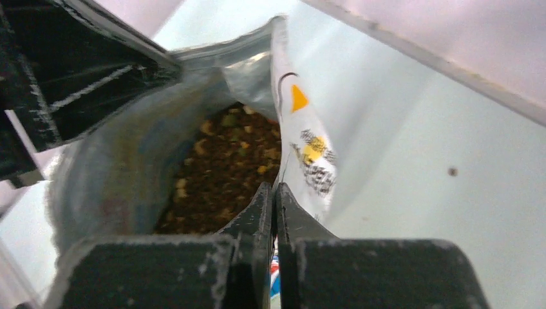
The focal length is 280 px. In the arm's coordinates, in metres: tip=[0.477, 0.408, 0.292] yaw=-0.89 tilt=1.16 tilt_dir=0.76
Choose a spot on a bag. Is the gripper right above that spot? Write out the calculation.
Bag: at (247, 69)
Where the gripper would land: (310, 216)
Offset right in the picture ~ -0.019 m
Offset up in the picture ~ 0.083 m
Picture right, in the arm's axes = (cos(yaw), sin(yaw)) = (cos(-0.89), sin(-0.89)) = (0.629, -0.777)
Picture up, in the arm's axes = (-sin(yaw), cos(yaw)) = (0.777, 0.629)
Move = offset right * picture right + offset up * picture up = -0.019 * (0.629, -0.777) + 0.083 * (0.777, 0.629) = (0.053, 0.067) m
New position = tip + move = (0.477, 0.408) + (0.053, 0.067) = (0.530, 0.475) m
Length of the move = sqrt(0.053**2 + 0.067**2) = 0.085 m
Lined up (within 0.02 m)? 0.085 >= 0.02, so no
